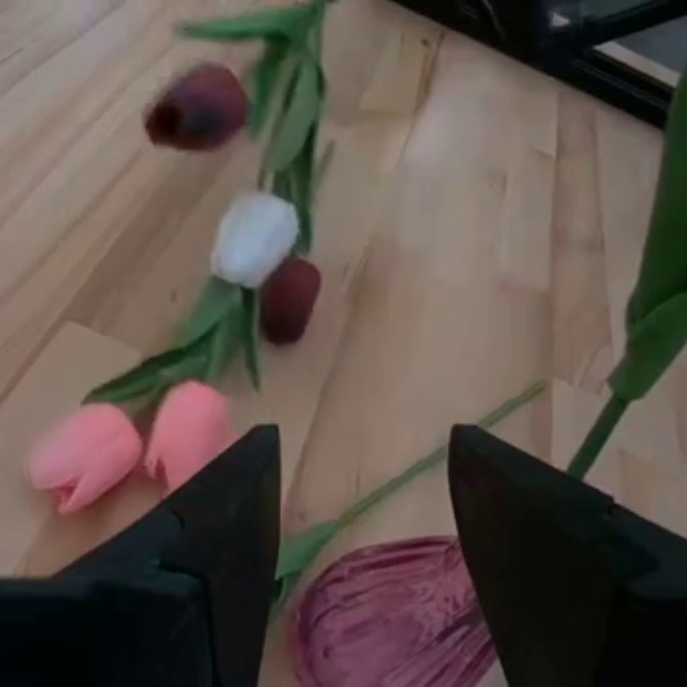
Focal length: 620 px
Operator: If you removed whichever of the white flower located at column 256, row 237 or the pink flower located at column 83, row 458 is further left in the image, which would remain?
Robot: the white flower
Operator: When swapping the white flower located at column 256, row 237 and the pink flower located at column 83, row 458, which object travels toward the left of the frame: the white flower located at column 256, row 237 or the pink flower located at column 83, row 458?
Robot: the white flower
